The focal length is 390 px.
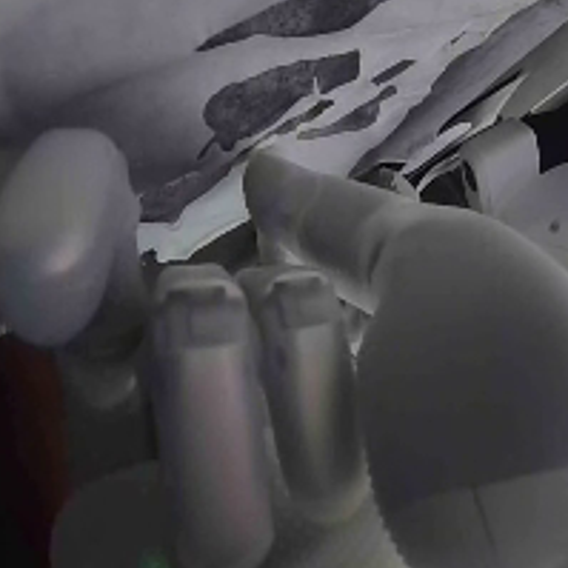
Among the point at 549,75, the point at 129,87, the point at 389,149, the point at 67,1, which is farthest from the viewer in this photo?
the point at 549,75

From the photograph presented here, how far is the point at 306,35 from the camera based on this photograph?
0.095 metres

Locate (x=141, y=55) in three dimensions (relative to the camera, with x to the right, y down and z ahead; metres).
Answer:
(-0.030, -0.035, 0.069)

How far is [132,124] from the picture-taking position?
3.39 inches

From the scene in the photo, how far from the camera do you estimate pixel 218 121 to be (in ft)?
0.354

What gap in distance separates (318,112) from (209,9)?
0.259 feet

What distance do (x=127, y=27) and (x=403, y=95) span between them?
0.148m

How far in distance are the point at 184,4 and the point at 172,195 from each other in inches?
3.10

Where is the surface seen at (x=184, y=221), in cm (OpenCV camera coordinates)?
(-4.4, -2.1, 16.6)

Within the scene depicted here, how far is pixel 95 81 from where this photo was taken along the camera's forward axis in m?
0.068

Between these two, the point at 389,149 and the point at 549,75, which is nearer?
the point at 389,149

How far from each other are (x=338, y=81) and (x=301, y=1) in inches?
1.95

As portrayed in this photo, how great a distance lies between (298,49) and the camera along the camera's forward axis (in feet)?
0.328

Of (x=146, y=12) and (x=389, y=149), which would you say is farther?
(x=389, y=149)

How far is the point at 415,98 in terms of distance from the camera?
188 millimetres

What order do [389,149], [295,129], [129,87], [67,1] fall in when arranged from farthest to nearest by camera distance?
[389,149] > [295,129] > [129,87] > [67,1]

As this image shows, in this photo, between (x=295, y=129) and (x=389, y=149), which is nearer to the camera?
(x=295, y=129)

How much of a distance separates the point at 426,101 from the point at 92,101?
0.629 ft

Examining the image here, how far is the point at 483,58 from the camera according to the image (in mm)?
182

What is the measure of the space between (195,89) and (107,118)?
2.2 cm

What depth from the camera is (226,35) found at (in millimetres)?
79

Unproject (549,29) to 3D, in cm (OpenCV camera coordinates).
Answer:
(17.0, -13.3, 18.7)

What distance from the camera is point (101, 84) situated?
2.72 inches
